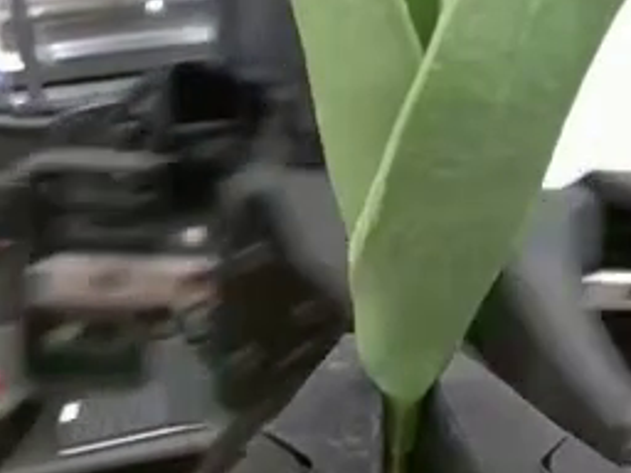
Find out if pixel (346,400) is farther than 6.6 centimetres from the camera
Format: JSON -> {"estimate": true}
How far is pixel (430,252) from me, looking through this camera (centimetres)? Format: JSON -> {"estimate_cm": 8.6}
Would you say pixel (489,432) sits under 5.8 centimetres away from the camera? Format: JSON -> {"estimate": false}
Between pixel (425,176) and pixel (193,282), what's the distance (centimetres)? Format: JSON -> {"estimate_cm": 12.9}
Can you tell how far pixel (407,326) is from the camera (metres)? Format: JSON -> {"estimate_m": 0.089}
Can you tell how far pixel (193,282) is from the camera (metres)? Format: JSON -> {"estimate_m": 0.203}
